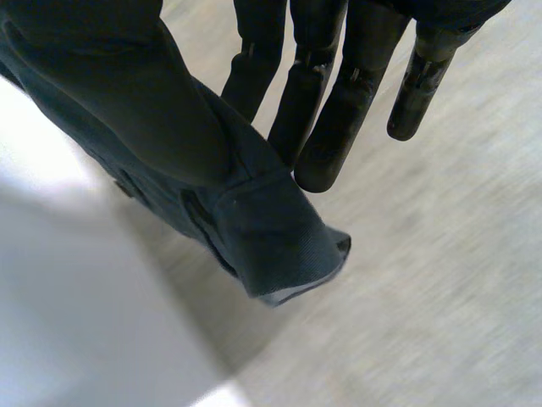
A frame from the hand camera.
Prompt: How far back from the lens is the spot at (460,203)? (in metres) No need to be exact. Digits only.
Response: 0.52

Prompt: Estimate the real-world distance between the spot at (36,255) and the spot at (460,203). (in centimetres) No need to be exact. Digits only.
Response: 63

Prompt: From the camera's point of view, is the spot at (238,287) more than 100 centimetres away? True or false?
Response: False.

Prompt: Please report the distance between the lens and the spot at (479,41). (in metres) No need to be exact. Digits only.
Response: 0.57

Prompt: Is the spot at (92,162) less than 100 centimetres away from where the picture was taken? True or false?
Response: True.

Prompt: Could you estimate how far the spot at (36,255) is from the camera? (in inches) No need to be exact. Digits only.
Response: 18

